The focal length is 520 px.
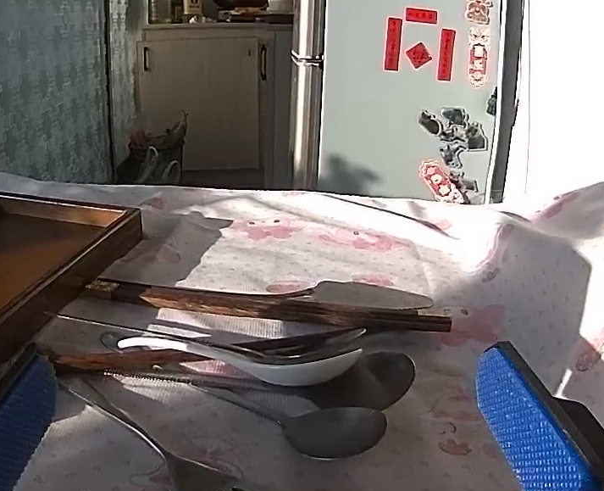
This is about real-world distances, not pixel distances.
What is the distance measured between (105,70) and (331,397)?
1.82 meters

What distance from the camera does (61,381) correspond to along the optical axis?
0.26 m

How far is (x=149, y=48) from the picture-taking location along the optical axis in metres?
2.11

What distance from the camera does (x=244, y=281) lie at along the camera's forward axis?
1.254ft

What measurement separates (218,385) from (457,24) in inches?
34.19

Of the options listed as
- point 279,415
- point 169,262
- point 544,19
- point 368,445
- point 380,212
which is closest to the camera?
point 368,445

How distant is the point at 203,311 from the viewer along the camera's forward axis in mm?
339

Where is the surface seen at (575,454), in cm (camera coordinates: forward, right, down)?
(7.2, 4.5, 3.5)

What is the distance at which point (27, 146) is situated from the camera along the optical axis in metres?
1.20

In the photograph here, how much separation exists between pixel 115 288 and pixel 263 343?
11.9cm

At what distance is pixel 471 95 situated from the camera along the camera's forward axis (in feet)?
3.15

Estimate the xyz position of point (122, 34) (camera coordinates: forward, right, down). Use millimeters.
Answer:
(1911, -729, -856)

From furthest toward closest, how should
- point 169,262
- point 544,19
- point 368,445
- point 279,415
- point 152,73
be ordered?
point 152,73 → point 544,19 → point 169,262 → point 279,415 → point 368,445

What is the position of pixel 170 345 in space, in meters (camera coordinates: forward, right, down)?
(0.298, -0.077, 0.060)

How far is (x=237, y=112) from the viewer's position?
7.387 feet

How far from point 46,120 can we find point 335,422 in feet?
4.44

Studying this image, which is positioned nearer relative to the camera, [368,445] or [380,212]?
[368,445]

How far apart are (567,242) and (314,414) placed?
7.53 inches

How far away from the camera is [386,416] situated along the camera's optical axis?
0.26m

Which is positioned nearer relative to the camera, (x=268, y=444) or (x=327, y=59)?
(x=268, y=444)

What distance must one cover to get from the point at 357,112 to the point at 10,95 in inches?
32.36

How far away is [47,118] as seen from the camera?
130.8 centimetres

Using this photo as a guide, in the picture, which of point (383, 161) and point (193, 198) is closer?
point (193, 198)
